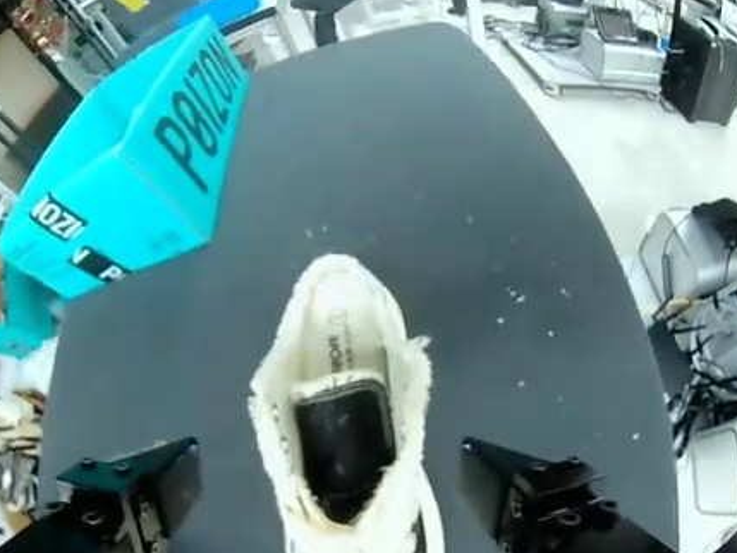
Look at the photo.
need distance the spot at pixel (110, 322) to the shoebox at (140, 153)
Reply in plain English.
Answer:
The straight-line distance between the spot at pixel (110, 322) and the shoebox at (140, 153) is 8.6 inches.
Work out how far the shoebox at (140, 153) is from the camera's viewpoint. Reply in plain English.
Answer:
The depth of the shoebox at (140, 153) is 10.6 inches.
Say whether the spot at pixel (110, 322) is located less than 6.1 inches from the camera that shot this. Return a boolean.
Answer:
False
